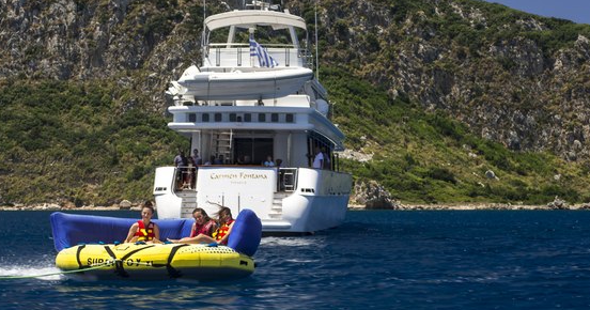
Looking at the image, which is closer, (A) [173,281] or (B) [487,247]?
(A) [173,281]

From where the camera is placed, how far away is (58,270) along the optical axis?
2386 cm

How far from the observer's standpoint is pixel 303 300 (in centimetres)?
1940

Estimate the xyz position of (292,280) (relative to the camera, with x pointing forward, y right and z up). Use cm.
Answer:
(2322, -7, -309)

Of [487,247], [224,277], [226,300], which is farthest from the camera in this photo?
[487,247]

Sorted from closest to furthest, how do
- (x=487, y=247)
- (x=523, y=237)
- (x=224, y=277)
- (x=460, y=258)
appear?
(x=224, y=277) < (x=460, y=258) < (x=487, y=247) < (x=523, y=237)

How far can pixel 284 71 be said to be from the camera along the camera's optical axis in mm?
44169

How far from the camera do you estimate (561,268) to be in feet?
90.2

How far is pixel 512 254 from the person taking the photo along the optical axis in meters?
32.9

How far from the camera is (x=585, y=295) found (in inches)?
821

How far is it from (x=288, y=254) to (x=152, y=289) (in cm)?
1031

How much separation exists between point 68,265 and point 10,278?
1865mm

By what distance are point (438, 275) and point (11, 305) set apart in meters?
11.5

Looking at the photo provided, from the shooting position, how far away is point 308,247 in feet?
114

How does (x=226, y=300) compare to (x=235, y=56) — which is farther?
(x=235, y=56)

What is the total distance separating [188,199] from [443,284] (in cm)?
1789

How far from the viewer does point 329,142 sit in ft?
180

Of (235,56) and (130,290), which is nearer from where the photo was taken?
(130,290)

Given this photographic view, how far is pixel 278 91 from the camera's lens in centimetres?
4371

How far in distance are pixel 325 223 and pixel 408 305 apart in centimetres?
2597

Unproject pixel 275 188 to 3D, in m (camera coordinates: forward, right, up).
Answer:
(38.68, -0.82, -1.38)

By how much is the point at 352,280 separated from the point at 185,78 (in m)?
21.4

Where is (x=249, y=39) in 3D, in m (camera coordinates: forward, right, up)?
(50.26, -2.43, 6.18)
